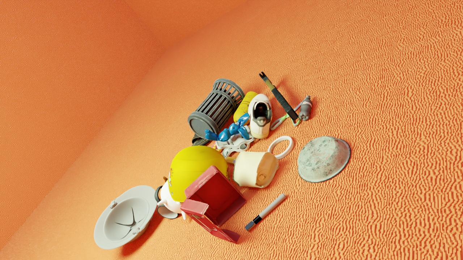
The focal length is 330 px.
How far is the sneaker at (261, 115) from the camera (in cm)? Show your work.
Edge pixels: (257, 94), (263, 138)
Real size parallel to the image plane ~ 16.5 cm
Size in pixels = sqrt((263 - 257)**2 + (138 - 94)**2) = 44 px
Depth = focal length * real size / size in pixels = 330 * 16.5 / 44 = 123.8 cm
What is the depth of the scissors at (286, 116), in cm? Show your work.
Edge pixels: (270, 128), (301, 106)
Real size parallel to the image plane ~ 13.5 cm
Size in pixels = sqrt((301 - 270)**2 + (128 - 106)**2) = 38 px
Depth = focal length * real size / size in pixels = 330 * 13.5 / 38 = 117.2 cm
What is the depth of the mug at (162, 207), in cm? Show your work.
Edge pixels: (157, 188), (174, 218)
Real size parallel to the image plane ~ 12.6 cm
Size in pixels = sqrt((174 - 157)**2 + (218 - 188)**2) = 34 px
Depth = focal length * real size / size in pixels = 330 * 12.6 / 34 = 122.3 cm
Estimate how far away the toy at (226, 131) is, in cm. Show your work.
Edge pixels: (204, 131), (245, 128)
Real size parallel to the image plane ~ 14.9 cm
Size in pixels = sqrt((245 - 204)**2 + (131 - 128)**2) = 41 px
Depth = focal length * real size / size in pixels = 330 * 14.9 / 41 = 119.9 cm
